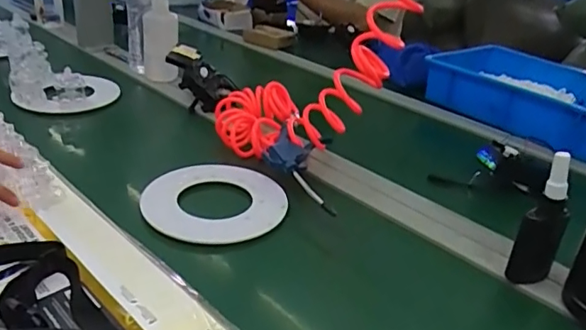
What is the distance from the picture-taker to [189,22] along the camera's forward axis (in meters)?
1.473

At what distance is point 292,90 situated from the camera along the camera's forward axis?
146.9 cm

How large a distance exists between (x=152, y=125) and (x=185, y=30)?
0.592 metres

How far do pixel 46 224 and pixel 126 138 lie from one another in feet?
1.174

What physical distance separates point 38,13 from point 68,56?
39.4 centimetres

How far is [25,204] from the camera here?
64.0cm

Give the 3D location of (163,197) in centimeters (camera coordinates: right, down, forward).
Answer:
(-17.5, 4.4, 70.6)

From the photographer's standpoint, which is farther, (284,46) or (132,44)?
(284,46)

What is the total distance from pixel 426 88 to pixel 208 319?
31.32 inches

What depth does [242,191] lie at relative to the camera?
0.734 m

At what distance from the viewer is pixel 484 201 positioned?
0.837 metres

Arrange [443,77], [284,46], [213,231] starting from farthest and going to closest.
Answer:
[284,46] → [443,77] → [213,231]

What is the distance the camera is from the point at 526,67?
1128mm

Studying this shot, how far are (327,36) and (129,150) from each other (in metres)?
0.697

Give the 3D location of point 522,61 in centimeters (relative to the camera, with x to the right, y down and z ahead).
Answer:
(47.8, -21.6, 112.0)

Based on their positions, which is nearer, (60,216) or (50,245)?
(50,245)

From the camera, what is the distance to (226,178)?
29.64 inches

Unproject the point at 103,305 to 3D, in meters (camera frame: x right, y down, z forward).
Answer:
(-0.188, 0.140, 0.519)

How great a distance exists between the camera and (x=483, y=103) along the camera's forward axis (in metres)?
1.048

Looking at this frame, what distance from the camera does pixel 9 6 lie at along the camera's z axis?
1.924 m

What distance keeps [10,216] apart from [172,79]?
526 millimetres

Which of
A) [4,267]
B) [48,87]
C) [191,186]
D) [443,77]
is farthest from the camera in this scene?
[443,77]

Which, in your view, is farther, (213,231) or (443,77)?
(443,77)
